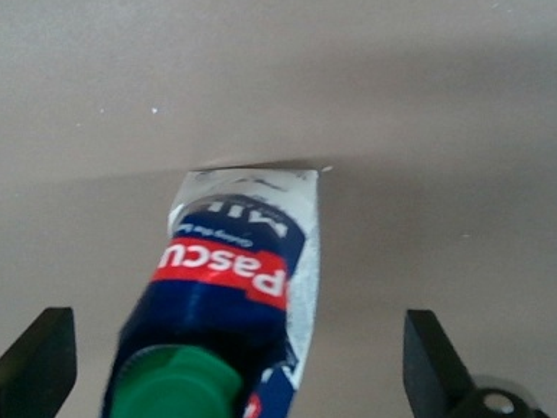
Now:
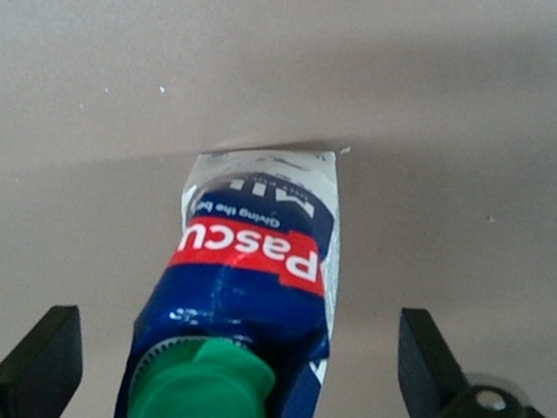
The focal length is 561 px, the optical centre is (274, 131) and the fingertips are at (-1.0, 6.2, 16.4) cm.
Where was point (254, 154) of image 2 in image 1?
[239, 174]
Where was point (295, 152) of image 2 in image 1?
[278, 171]
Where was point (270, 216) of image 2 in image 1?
[243, 237]
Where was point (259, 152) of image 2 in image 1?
[244, 171]
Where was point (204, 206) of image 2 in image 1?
[183, 228]
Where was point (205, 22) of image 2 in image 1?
[195, 47]
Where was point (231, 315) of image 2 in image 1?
[203, 326]
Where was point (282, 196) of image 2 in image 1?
[256, 218]
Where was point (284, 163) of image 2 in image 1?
[264, 184]
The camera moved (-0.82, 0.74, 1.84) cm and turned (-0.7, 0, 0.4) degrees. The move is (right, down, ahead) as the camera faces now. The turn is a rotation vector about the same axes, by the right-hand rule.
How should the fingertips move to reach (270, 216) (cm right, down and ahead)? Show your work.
In image 1: (243, 237)
Lens distortion: small
Corrected for the turn = (243, 237) rotated by (0.7, 0, -0.4) degrees = (244, 230)
Disparity in x = 244 - 270 = -26 px
Pixels from centre = 244 - 274 = -30 px
Depth = (focal length * move right - pixels from centre * move ahead) / disparity = (561 * (-0.82) - (-30) * 1.84) / (-26) = (-460.02 - (-55.2)) / (-26) = -404.82 / (-26) = 15.6 cm
Right of the camera = (x - centre x) * depth / focal length = (270 - 274) * 15.6 / 561 = -0.1 cm
Down from the camera = (y - centre y) * depth / focal length = (216 - 131) * 15.6 / 561 = 2.4 cm
From the fingertips = (right, down, depth) - fingertips = (-0.1, 2.4, 15.6) - (-1.0, 6.2, 16.4) = (0.9, -3.8, -0.8) cm
Between the fingers? no
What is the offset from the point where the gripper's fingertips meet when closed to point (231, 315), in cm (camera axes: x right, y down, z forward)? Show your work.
In image 1: (203, 326)
Lens distortion: small
Corrected for the turn = (203, 326) rotated by (0.7, 0, -0.4) degrees = (205, 319)
Disparity in x = 205 - 231 = -26 px
Pixels from centre = 205 - 274 = -69 px
Depth = (focal length * move right - pixels from centre * move ahead) / disparity = (561 * (-0.82) - (-69) * 1.84) / (-26) = (-460.02 - (-126.96)) / (-26) = -333.06 / (-26) = 12.8 cm
Right of the camera = (x - centre x) * depth / focal length = (231 - 274) * 12.8 / 561 = -1.0 cm
Down from the camera = (y - centre y) * depth / focal length = (315 - 131) * 12.8 / 561 = 4.2 cm
From the fingertips = (right, down, depth) - fingertips = (-1.0, 4.2, 12.8) - (-1.0, 6.2, 16.4) = (0.0, -2.0, -3.6) cm
Between the fingers? no
